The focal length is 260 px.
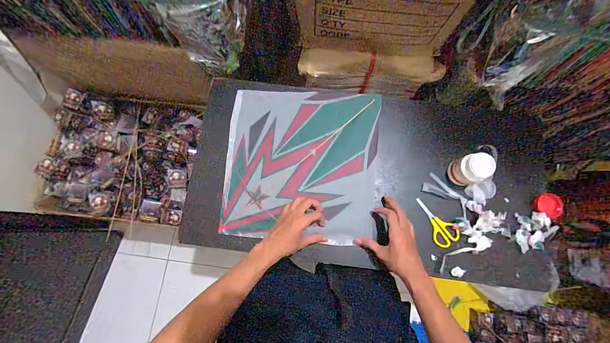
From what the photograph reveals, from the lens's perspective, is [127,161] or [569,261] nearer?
[127,161]

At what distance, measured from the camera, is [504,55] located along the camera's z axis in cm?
60.5

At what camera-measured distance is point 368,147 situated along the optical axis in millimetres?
608

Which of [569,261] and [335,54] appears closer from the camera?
[335,54]

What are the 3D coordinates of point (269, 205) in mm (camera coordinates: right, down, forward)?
(-78, 75, 582)

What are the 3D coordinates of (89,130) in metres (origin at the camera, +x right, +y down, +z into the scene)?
(-0.709, -0.135, 0.872)

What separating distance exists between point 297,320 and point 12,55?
0.871 meters

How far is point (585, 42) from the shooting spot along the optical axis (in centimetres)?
53.0

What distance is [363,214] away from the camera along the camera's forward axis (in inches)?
22.82

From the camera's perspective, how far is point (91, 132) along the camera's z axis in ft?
2.859

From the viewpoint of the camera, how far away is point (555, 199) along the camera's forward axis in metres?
0.565

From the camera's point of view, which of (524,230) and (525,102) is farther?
(525,102)

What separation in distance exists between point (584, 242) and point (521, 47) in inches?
36.49

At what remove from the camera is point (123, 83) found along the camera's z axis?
2.797 feet

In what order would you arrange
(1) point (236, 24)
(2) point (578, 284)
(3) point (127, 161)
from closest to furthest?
(1) point (236, 24) → (3) point (127, 161) → (2) point (578, 284)

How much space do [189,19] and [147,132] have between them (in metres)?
0.468

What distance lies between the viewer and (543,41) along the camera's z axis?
0.535 metres

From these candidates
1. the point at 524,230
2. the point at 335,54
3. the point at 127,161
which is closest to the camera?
the point at 524,230

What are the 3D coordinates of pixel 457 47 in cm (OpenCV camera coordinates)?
(39.1, -31.7, 67.8)

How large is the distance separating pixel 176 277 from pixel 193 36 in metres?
1.089

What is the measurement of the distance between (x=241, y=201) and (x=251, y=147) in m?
0.127

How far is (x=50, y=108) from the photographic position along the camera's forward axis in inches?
33.58

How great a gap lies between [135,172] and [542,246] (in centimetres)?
110.9
